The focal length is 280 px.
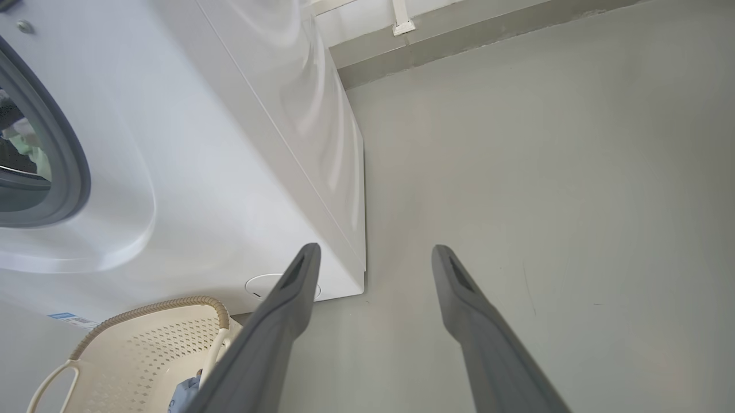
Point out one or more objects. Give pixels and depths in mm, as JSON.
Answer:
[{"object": "grey-blue gasket", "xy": [69, 172], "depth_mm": 235}]

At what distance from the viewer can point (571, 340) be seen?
0.290 meters

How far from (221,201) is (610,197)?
0.461m

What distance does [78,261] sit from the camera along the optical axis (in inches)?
13.07

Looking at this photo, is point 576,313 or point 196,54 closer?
point 196,54

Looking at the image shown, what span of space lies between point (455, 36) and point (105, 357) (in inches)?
35.92

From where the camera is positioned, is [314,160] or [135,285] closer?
[314,160]

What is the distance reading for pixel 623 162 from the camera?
15.22 inches

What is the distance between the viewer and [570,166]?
413mm

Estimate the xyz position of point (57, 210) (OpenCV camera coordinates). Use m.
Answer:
(-0.313, 0.008, 0.270)

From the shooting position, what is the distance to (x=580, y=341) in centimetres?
28.7

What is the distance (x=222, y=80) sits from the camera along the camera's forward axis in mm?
183

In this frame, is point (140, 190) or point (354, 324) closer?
point (140, 190)

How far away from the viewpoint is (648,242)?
0.317 m

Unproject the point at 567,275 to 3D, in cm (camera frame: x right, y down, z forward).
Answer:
(23.5, 8.5, 33.0)

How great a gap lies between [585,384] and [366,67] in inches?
28.85

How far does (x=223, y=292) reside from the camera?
1.244 ft

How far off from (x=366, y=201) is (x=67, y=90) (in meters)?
0.392
